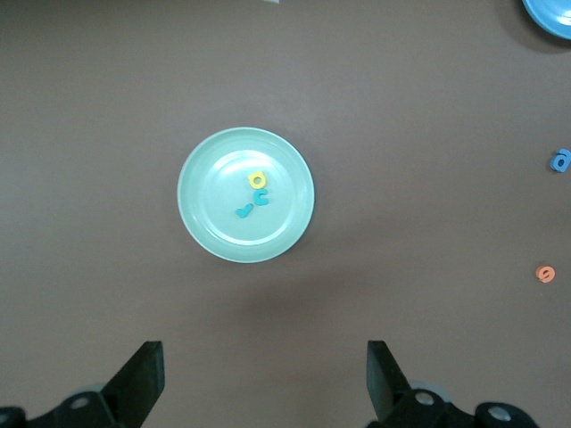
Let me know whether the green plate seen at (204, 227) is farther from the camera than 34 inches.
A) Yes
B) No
B

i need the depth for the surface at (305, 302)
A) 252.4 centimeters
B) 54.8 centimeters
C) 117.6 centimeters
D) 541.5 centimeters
B

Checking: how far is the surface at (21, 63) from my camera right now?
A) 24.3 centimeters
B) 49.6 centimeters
B

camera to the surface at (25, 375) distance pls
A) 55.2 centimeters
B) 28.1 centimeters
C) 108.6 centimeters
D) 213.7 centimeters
A

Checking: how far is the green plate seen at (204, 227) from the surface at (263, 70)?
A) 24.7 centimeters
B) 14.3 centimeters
A

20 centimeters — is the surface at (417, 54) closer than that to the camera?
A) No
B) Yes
A

